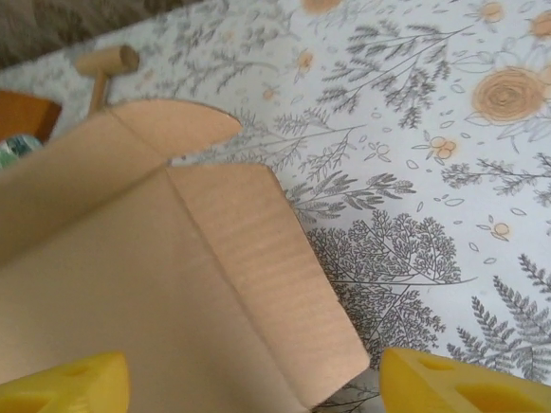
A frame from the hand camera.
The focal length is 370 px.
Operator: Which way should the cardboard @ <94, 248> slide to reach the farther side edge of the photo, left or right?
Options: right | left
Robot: right
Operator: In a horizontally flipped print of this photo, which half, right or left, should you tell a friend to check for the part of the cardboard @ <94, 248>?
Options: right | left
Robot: right
